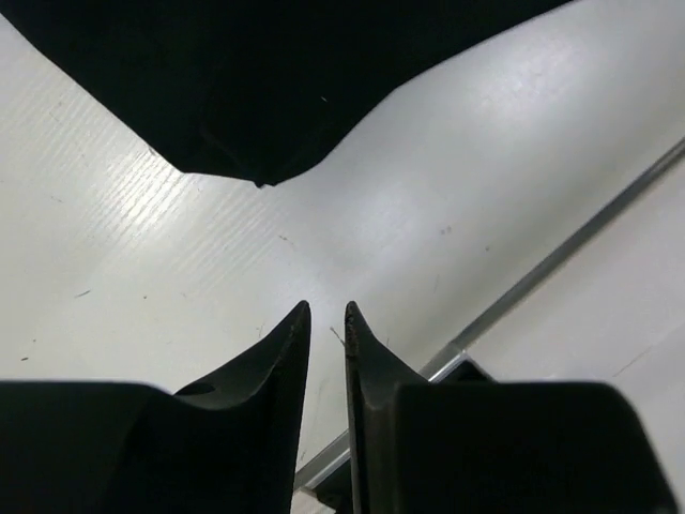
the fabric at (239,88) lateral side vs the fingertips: left
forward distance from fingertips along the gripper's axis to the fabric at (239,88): 16.1cm
